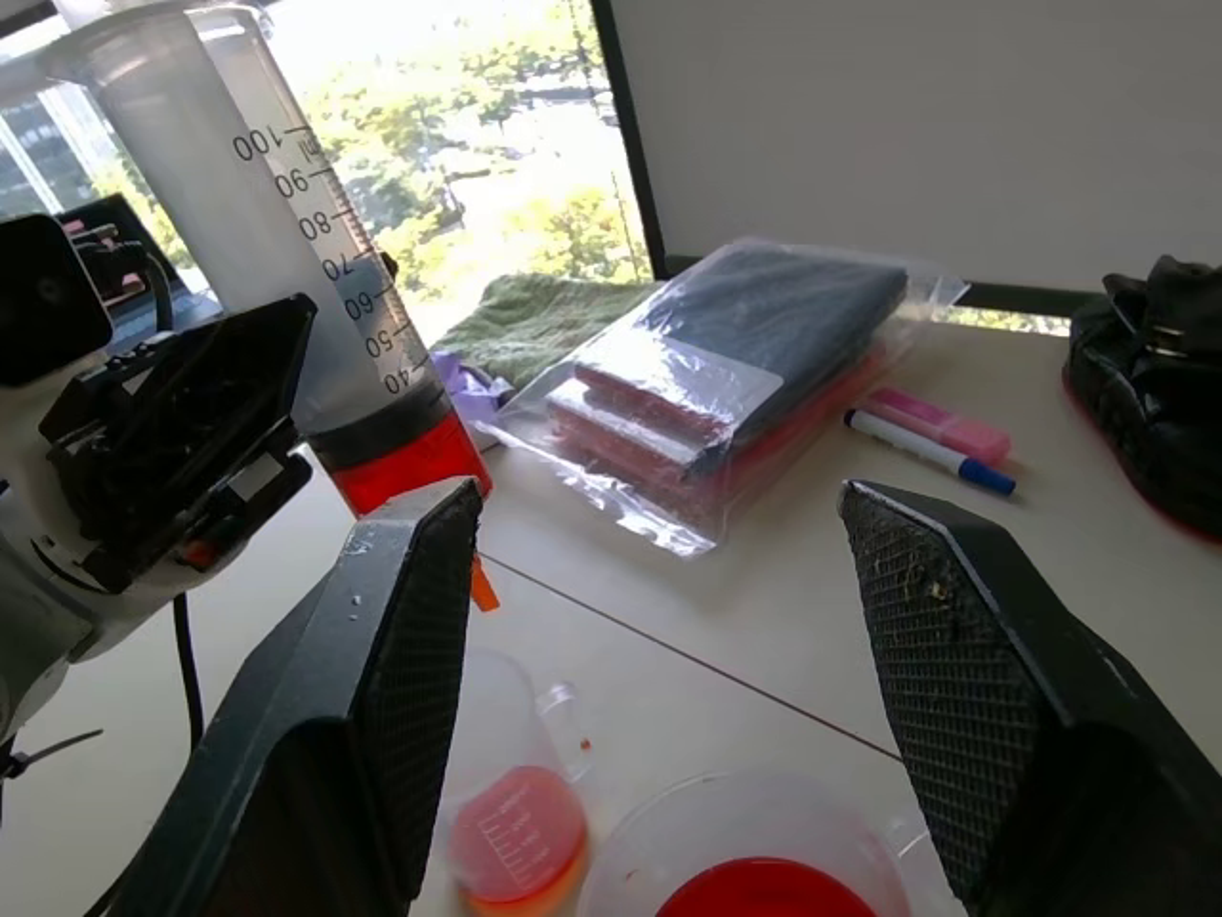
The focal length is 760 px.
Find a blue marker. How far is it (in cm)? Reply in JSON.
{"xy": [965, 467], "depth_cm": 45.8}
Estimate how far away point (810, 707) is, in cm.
36.2
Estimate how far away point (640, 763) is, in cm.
36.1
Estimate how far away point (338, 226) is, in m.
0.18
